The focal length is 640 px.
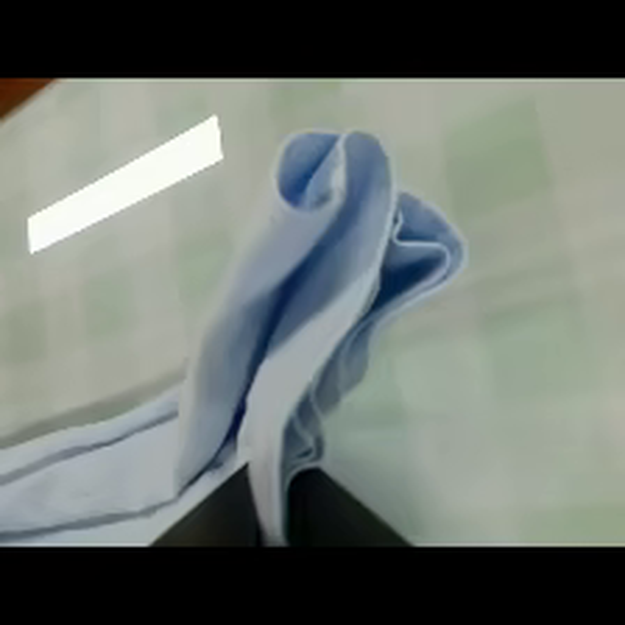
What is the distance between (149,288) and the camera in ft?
1.167

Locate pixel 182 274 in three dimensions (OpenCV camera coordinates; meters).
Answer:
(-0.047, -0.039, 0.343)

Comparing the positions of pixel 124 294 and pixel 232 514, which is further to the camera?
pixel 124 294

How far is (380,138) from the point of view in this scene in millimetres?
283

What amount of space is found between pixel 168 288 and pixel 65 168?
0.407 feet

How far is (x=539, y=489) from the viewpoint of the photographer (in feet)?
0.791

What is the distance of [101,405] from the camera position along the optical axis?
36.8 centimetres

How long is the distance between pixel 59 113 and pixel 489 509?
34.6 centimetres

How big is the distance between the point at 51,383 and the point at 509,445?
0.270 m

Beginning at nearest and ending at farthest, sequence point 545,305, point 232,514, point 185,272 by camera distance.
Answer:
point 232,514 < point 545,305 < point 185,272

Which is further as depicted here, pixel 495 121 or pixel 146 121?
pixel 146 121

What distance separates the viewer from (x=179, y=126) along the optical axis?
35.1 centimetres

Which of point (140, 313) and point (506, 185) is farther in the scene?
point (140, 313)

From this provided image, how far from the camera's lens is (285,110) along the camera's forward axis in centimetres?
31.2

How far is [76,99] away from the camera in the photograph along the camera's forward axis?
0.401 metres

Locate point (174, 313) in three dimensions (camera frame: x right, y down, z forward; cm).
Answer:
(-5.2, -1.8, 34.4)

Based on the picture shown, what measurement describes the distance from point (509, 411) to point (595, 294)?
0.053 metres

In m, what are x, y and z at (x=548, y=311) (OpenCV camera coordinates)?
(0.104, -0.014, 0.241)

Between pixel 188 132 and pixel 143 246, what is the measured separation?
67mm

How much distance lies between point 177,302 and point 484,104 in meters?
0.177

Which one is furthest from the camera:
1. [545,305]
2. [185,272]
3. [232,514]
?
[185,272]

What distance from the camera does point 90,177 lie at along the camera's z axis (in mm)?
391

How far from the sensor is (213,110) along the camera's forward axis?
1.112 ft
